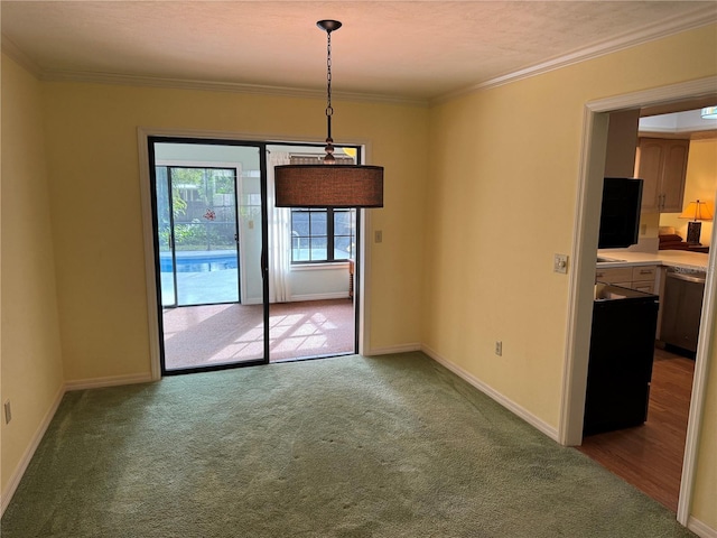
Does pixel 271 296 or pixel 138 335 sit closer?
pixel 138 335

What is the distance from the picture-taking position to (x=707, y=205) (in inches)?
247

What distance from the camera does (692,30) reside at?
2.19 metres

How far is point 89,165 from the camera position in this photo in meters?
3.63

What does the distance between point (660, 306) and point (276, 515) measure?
446cm

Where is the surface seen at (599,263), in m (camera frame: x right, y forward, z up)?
(2.39, 4.63, 0.05)

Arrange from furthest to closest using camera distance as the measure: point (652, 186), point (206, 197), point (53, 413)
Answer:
1. point (652, 186)
2. point (206, 197)
3. point (53, 413)

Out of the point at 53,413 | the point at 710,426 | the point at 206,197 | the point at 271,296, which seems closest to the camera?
the point at 710,426

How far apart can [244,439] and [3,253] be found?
1.78m

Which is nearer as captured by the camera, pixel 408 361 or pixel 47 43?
pixel 47 43

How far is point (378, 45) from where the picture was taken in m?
2.73

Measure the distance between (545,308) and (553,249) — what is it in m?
0.42

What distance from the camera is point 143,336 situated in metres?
3.97

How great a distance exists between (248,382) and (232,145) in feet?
6.75

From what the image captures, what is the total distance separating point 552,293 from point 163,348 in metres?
3.24

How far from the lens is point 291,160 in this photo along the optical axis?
664 cm

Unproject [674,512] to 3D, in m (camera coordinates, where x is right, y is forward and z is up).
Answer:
(1.64, 2.42, -1.26)

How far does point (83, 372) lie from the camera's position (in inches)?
152

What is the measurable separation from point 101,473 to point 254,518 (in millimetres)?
1027

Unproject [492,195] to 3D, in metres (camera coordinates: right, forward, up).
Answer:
(1.05, 3.67, 0.57)

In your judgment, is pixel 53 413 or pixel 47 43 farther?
pixel 53 413

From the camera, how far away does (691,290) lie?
461cm

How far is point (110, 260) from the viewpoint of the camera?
12.5ft
